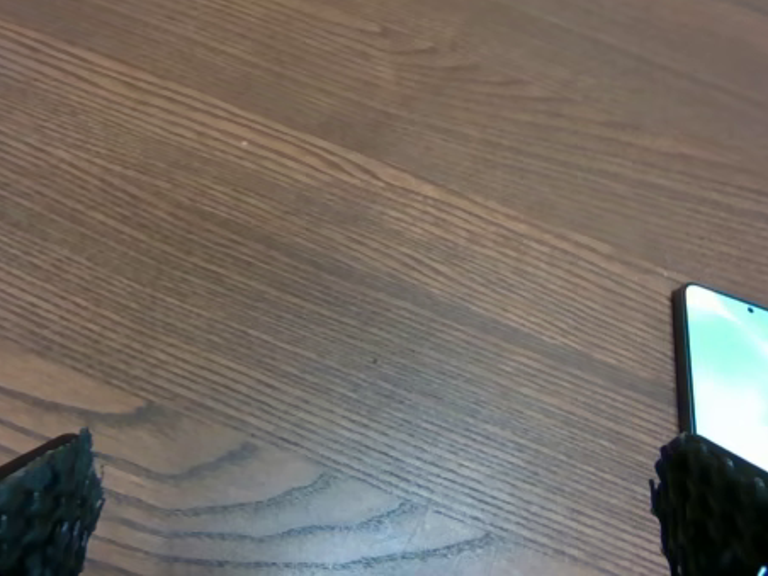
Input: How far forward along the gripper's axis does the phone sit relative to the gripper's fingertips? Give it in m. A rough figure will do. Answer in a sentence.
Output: Looking down the gripper's axis, the fingertips are behind the phone by 0.14 m.
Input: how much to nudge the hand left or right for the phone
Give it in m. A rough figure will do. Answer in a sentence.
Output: In the left-right direction, the phone is displaced from the claw by 0.19 m right.
